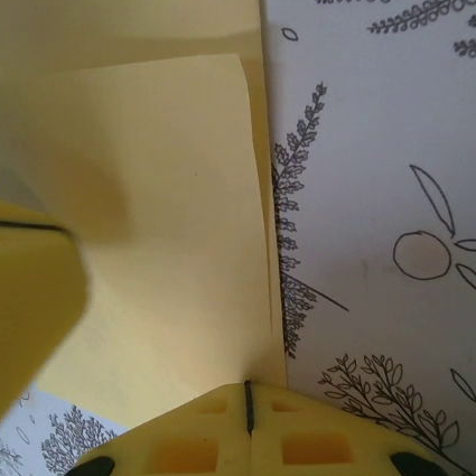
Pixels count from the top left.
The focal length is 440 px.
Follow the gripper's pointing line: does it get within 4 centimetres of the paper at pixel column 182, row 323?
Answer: Yes
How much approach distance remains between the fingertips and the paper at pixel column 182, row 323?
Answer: 1.1 centimetres
